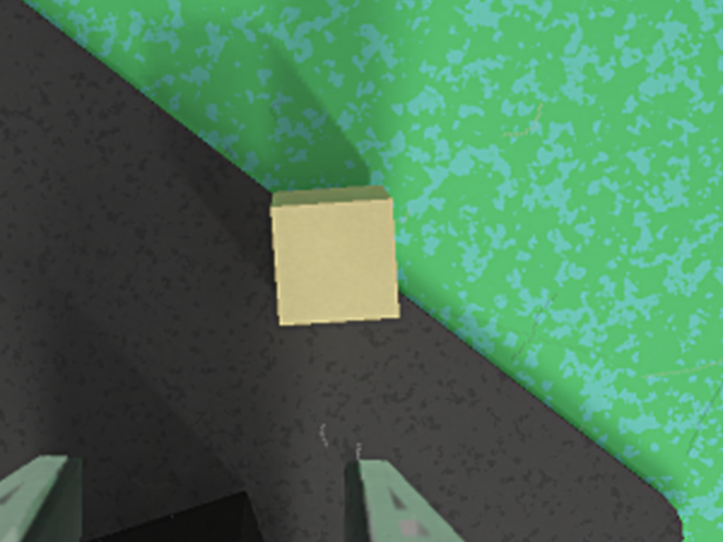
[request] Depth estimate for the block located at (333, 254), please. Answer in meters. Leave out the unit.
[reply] 0.177
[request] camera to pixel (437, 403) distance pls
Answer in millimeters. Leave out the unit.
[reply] 205
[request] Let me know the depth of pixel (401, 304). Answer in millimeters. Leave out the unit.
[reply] 200
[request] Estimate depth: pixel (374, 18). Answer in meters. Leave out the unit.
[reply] 0.192
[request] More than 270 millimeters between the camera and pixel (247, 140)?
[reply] No.
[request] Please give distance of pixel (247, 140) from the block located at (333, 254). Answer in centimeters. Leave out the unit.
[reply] 3.3
